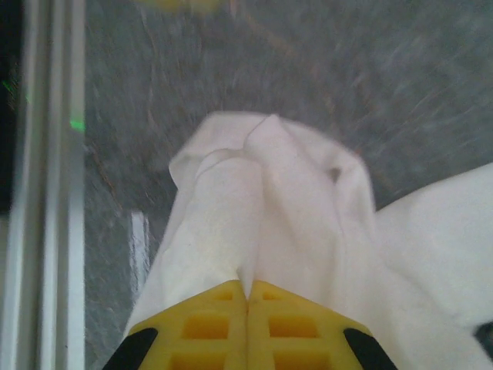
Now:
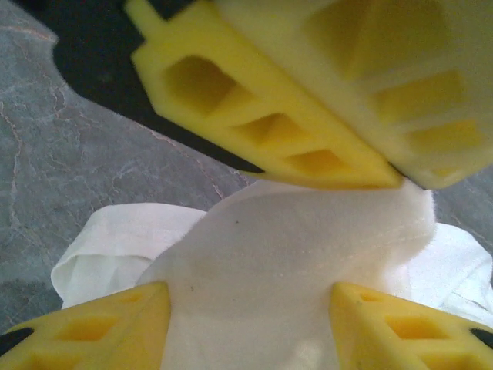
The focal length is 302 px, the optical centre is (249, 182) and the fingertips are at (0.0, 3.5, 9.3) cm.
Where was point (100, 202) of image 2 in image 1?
[213, 107]
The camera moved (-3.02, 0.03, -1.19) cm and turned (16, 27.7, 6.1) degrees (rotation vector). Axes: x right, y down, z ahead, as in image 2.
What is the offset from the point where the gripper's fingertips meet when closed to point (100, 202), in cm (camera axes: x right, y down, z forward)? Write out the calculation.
Match in image 1: (213, 107)
Lens distortion: small
Corrected for the turn = (213, 107) rotated by (-16, -27.7, -6.1) degrees = (40, 202)
Parallax in x = 40 - 100 = -60 px
Pixels from centre = 40 - 249 = -209 px
Depth = (focal length × move right - pixels from centre × move ahead) / parallax = (302 × (-3.02) - (-209) × (-1.19)) / (-60) = (-912.04 - 248.71) / (-60) = -1160.75 / (-60) = 19.3 cm
Right of the camera = (x - centre x) × depth / focal length = (100 - 249) × 19.3 / 302 = -9.5 cm
Down from the camera = (y - centre y) × depth / focal length = (202 - 182) × 19.3 / 302 = 1.3 cm
From the fingertips = (right, down, depth) - fingertips = (-9.5, 1.3, 19.3) - (0.0, 3.5, 9.3) = (-9.5, -2.2, 10.0) cm
Between the fingers? no
